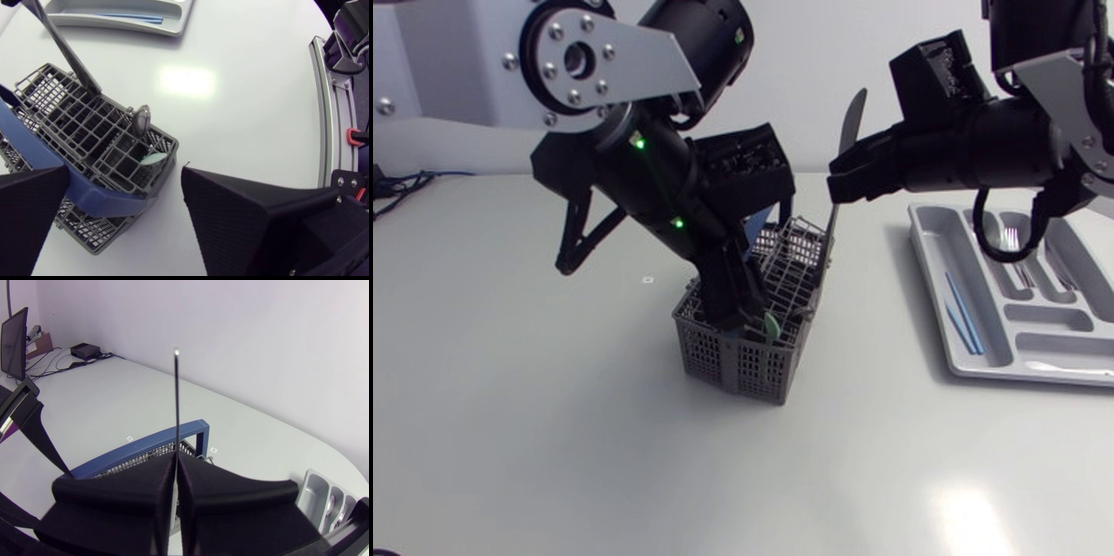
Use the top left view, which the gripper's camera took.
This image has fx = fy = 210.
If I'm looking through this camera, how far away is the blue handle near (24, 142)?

About 10.3 cm.

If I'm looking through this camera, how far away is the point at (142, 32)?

About 38.5 cm.

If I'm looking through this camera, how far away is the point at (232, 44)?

About 37.8 cm.

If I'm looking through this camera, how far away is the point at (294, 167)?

About 32.0 cm.

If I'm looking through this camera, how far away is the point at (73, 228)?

About 18.3 cm.

